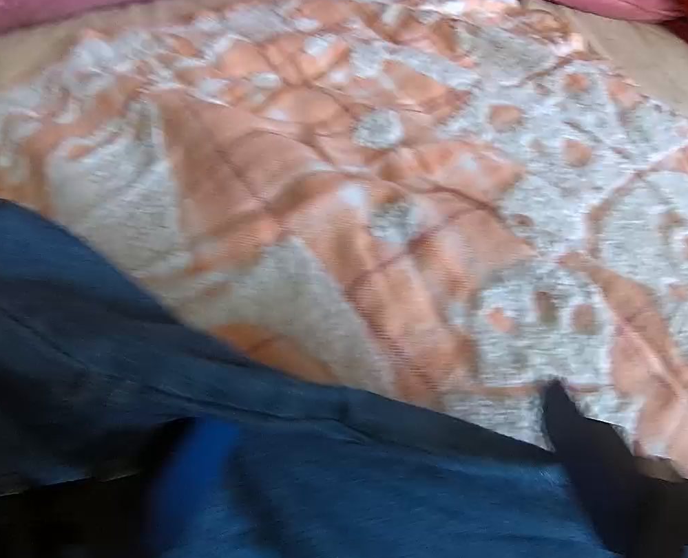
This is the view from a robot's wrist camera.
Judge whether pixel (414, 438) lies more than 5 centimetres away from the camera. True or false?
true
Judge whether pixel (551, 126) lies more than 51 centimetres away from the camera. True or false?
false
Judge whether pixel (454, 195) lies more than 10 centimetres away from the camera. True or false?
true
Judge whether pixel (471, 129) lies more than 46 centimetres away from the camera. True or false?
false
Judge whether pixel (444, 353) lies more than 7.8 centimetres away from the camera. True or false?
true
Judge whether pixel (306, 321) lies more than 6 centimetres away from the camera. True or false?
true
